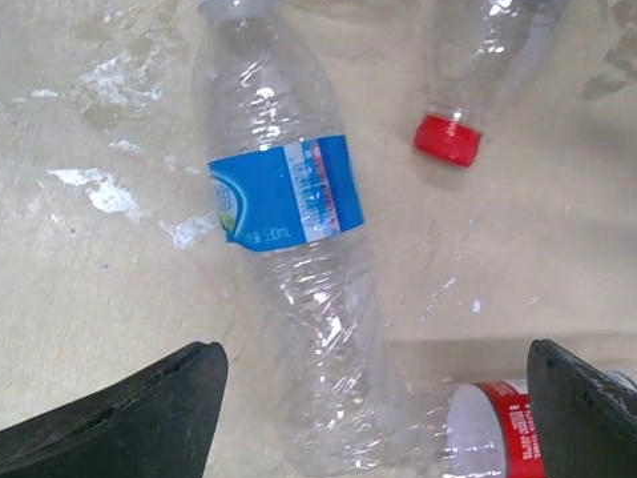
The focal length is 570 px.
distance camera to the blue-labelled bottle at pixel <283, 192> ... 22 cm.
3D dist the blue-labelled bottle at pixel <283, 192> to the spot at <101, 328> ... 11 cm.
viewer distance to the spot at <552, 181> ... 32 cm.
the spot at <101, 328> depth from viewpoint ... 27 cm.
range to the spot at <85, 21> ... 27 cm.
